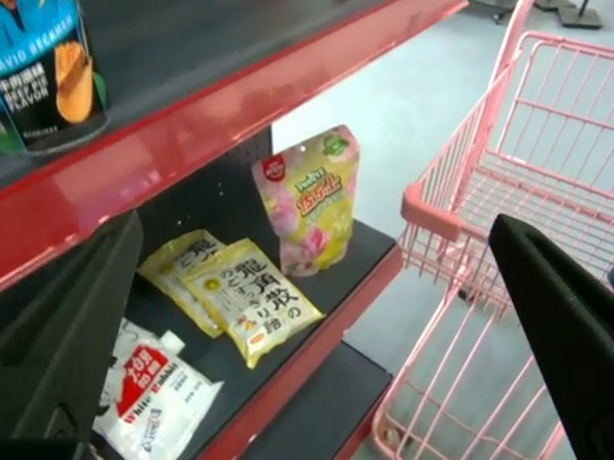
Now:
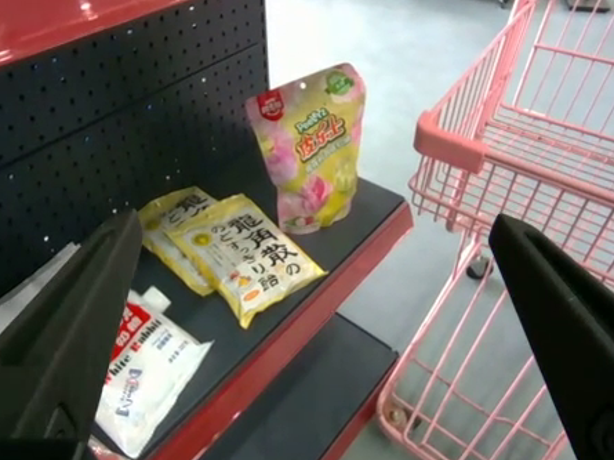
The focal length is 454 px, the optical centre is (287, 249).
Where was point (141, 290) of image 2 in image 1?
[159, 333]
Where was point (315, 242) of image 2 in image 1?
[314, 285]
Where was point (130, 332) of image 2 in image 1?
[150, 375]
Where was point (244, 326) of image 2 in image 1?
[251, 367]
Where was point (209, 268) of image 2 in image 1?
[218, 312]
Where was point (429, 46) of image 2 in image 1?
[426, 65]
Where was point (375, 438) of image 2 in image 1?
[370, 457]
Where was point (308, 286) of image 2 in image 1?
[308, 328]
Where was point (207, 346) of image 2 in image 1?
[218, 386]
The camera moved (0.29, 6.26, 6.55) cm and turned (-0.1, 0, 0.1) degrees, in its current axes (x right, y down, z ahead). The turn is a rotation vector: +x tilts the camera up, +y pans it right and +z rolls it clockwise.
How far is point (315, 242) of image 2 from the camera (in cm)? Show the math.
Same point in image 1: (314, 285)
Lens distortion: small
Without the rotation = (314, 285) rotated by (0.1, 0, -0.1) degrees = (314, 284)
Disparity in y = 284 - 242 = 42 px
Pixels from centre = 284 - 249 = 35 px
Depth = (focal length * move down - pixels from centre * move ahead) / disparity = (454 * 6.26 - 35 * 6.55) / 42 = (2842.04 - 229.25) / 42 = 2612.79 / 42 = 62.2 cm
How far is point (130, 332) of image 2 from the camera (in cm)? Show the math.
Same point in image 1: (150, 375)
Lens distortion: small
Without the rotation = (150, 375) rotated by (0.1, 0, -0.1) degrees = (150, 374)
Disparity in y = 374 - 332 = 42 px
Pixels from centre = 374 - 249 = 125 px
Depth = (focal length * move down - pixels from centre * move ahead) / disparity = (454 * 6.26 - 125 * 6.55) / 42 = (2842.04 - 818.75) / 42 = 2023.29 / 42 = 48.2 cm
